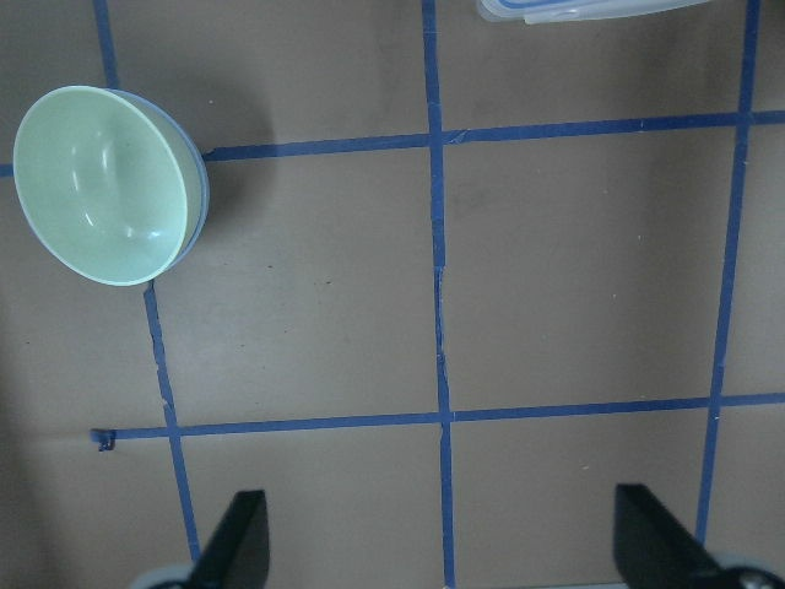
1. Would a 200 millimetres advance of the TCP along its approach vector fall short of the green bowl near 113,189?
Yes
2. Please tell me if, in the camera image, the end effector must shift up or down to be aimed at the green bowl near 113,189.
up
3. What's the lateral misalignment of the green bowl near 113,189 relative to the jaws (mm)? Digits only. Use signs: + is left.
233
